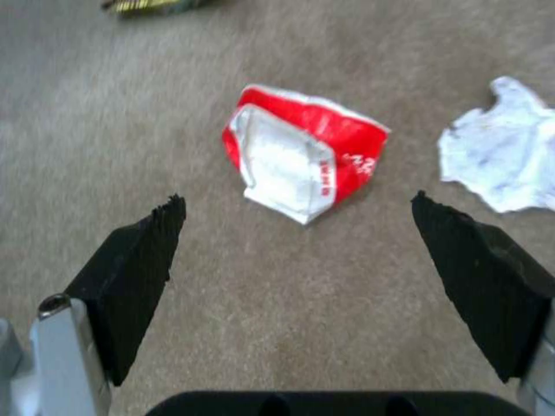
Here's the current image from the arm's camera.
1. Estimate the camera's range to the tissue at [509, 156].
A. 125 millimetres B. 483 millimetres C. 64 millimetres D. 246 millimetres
D
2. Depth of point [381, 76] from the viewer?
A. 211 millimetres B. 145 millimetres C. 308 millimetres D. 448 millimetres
C
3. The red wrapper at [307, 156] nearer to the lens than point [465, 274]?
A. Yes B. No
B
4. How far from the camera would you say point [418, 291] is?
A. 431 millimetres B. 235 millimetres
B
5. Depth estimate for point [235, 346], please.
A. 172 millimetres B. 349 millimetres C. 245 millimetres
C
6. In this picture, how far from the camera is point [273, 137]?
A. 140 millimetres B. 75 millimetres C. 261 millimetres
C
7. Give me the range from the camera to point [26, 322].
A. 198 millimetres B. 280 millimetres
B
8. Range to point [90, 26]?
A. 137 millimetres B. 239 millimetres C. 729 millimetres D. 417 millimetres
D
